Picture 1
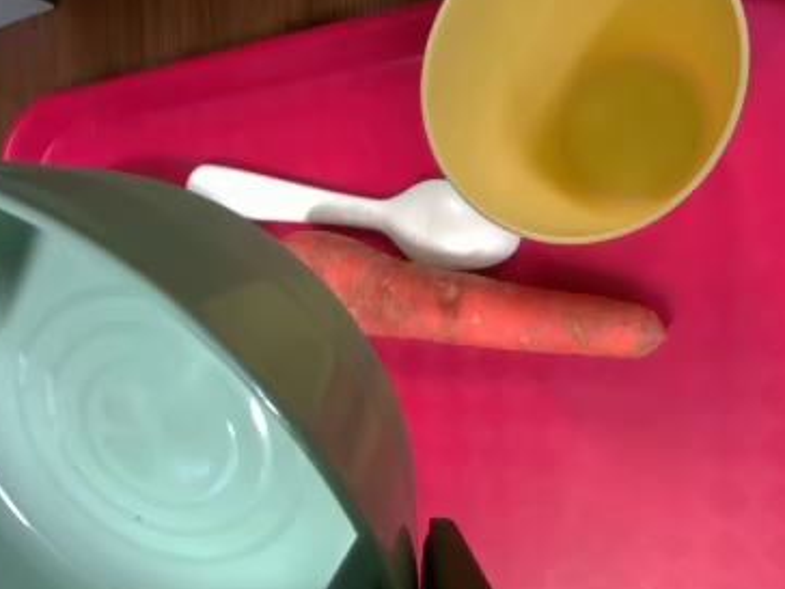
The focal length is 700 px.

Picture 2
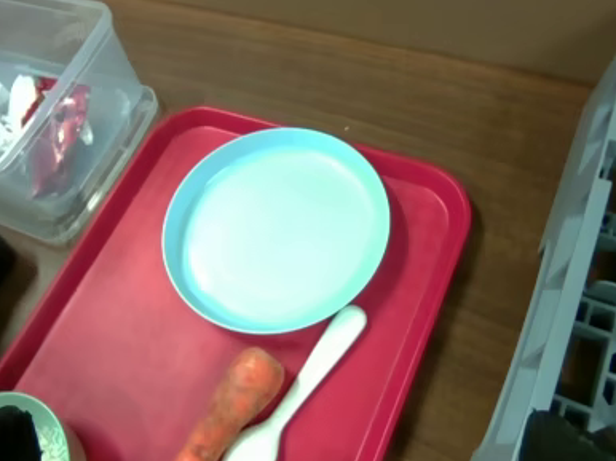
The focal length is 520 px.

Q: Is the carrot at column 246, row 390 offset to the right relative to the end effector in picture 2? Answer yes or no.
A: No.
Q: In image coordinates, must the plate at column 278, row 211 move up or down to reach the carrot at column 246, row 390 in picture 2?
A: Down.
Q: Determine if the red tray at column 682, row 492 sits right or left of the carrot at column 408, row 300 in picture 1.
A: Right.
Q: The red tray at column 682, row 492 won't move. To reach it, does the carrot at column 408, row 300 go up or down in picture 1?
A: Down.
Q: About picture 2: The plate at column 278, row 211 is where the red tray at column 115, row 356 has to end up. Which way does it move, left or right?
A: Right.
